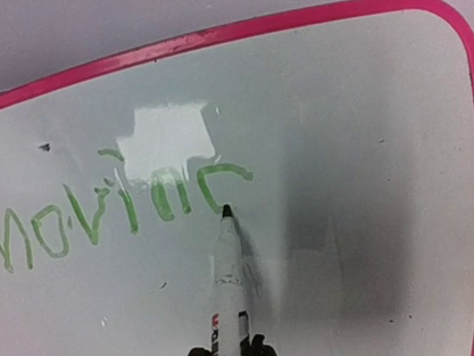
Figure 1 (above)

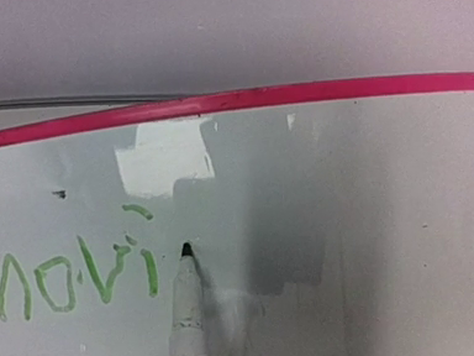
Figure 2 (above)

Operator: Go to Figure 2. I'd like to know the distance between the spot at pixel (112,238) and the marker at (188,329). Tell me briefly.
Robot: approx 1.8 in
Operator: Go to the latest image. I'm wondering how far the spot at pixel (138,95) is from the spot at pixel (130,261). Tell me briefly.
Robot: Approximately 20.6 in.
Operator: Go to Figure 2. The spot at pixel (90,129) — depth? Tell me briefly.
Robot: Estimated at 5.2 in.
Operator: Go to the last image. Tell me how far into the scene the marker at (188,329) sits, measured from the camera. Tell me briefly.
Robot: Roughly 4.3 in.
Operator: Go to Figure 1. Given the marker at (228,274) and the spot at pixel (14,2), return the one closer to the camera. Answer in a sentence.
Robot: It's the marker at (228,274).
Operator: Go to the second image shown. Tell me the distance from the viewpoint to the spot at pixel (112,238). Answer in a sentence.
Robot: Its depth is about 5.5 in.
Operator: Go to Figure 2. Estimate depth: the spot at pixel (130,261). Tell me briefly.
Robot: Depth: 5.6 in.
